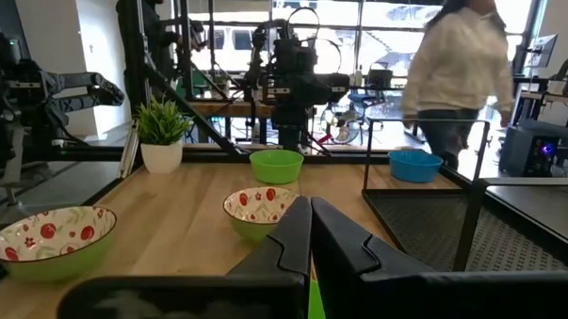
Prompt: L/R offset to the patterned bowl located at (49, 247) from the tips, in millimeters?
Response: left 317 mm

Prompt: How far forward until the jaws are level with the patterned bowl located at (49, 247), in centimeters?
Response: 23.0 cm

